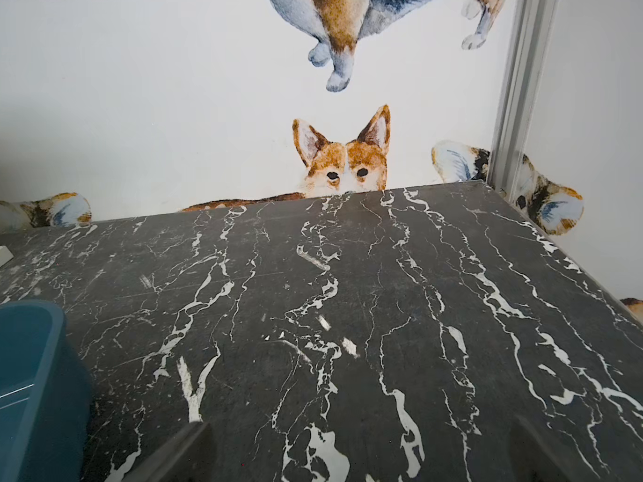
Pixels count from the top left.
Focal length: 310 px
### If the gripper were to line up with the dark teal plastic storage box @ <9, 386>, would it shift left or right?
left

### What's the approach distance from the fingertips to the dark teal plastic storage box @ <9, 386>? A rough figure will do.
10 centimeters

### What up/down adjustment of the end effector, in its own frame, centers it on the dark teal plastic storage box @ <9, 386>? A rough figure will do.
down 10 centimeters

